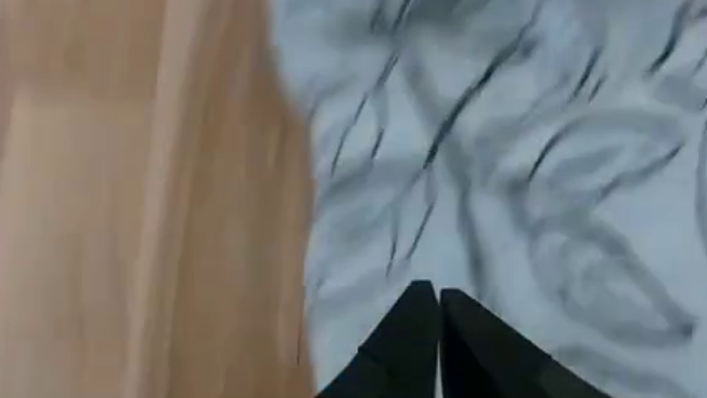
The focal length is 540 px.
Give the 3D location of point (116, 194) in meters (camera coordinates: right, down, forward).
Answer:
(-0.076, -0.001, 0.178)

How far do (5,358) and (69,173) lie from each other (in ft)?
0.195

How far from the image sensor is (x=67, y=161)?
0.594 ft

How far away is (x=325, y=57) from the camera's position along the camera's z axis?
0.628 feet

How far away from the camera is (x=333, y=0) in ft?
0.647

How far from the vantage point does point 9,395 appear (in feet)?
0.531

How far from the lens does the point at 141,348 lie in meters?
0.166

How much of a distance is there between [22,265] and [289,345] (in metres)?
0.087

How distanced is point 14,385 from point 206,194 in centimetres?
7.9

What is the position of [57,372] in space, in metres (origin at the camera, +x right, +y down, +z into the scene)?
(-0.088, 0.052, 0.164)

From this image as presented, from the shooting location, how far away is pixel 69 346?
0.166 metres

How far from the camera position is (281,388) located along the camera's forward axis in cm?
16.3

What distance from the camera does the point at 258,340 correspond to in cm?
16.7

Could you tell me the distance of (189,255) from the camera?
174mm

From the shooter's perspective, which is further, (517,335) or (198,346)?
(198,346)

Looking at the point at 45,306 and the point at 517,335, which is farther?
the point at 45,306

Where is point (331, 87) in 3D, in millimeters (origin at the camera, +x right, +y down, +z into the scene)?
(-7, -38, 188)

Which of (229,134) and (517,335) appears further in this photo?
(229,134)

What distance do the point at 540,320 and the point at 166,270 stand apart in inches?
4.73

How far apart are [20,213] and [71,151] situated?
0.025 metres

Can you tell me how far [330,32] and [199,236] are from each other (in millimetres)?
84
